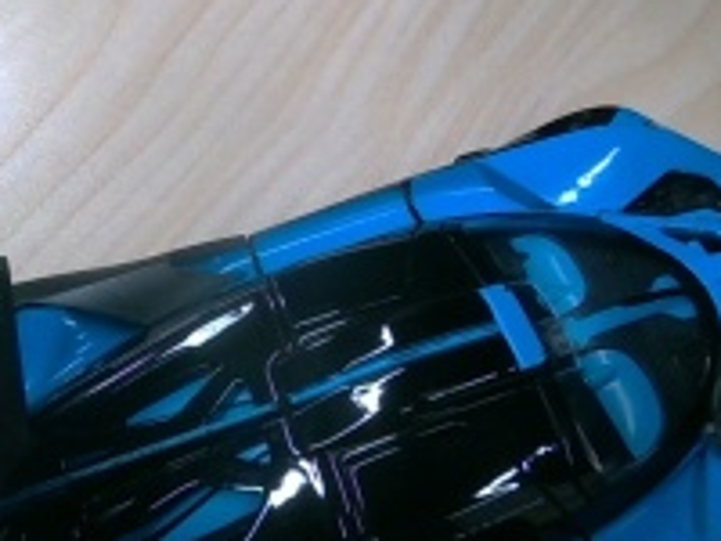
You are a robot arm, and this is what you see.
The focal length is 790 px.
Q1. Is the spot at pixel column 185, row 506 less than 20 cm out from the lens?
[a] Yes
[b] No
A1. a

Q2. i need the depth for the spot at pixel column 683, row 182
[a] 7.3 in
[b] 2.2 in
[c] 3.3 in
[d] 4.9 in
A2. d

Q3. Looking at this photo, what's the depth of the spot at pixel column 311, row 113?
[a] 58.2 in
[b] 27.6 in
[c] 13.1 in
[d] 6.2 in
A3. d

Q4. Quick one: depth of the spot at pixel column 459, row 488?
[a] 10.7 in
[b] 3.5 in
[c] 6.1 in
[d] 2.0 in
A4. b

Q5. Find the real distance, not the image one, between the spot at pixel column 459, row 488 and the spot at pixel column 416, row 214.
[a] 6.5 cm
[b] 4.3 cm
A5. b

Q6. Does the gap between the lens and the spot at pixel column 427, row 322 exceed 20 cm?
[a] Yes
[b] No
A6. b

